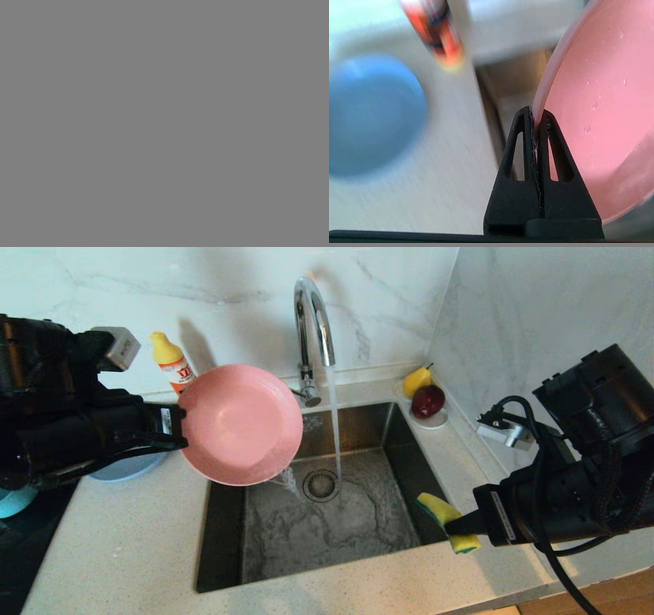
From this vantage point, how far off is the blue plate @ 357,114?
A) 0.386 m B) 0.179 m
Answer:
A
What is the distance between the spot at 463,95 and the blue plate @ 357,114, measured point to point?
A) 0.179 m B) 0.102 m
Answer:
A
Estimate depth: the wet pink plate @ 627,101.
A) 0.109 m B) 0.180 m
Answer:
B
Please tell me the depth of the spot at 463,95 as seen from the camera.
A) 0.381 m B) 0.207 m
Answer:
A
